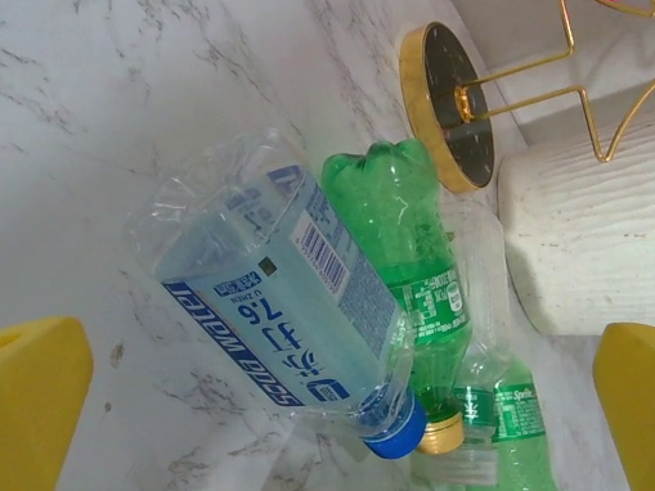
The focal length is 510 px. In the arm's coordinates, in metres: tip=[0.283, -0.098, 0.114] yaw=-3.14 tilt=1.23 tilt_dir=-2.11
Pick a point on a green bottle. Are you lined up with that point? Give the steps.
Green bottle: at (382, 192)
Where the gripper would land if it went straight down: (56, 365)
Offset right in the picture ≈ 0.117 m
Offset up in the picture ≈ 0.089 m
Picture right, in the arm's axes = (cos(yaw), sin(yaw)) = (cos(-3.14), sin(-3.14)) = (-1.000, -0.002)
Picture up, in the arm's axes = (-sin(yaw), cos(yaw)) = (0.002, -1.000)
Move = offset right × picture right + offset up × picture up = 0.117 × (-1.000, -0.002) + 0.089 × (0.002, -1.000) = (-0.117, -0.089) m
Goal = tip + move = (0.283, -0.098) + (-0.117, -0.089) = (0.166, -0.187) m
Distance to move = √((-0.117)² + (-0.089)²) = 0.147 m
Lined up (within 0.02 m)? 0.147 ≥ 0.02, so no
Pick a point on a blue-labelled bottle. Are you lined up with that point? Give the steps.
Blue-labelled bottle: at (239, 235)
Where the gripper would land if it went straight down: (56, 365)
Offset right in the picture ≈ 0.021 m
Offset up in the picture ≈ 0.037 m
Picture right, in the arm's axes = (cos(yaw), sin(yaw)) = (cos(-3.14), sin(-3.14)) = (-1.000, -0.002)
Picture up, in the arm's axes = (-sin(yaw), cos(yaw)) = (0.002, -1.000)
Move = offset right × picture right + offset up × picture up = 0.021 × (-1.000, -0.002) + 0.037 × (0.002, -1.000) = (-0.021, -0.037) m
Goal = tip + move = (0.283, -0.098) + (-0.021, -0.037) = (0.262, -0.135) m
Distance to move = √((-0.021)² + (-0.037)²) = 0.043 m
Lined up (within 0.02 m)? 0.043 ≥ 0.02, so no
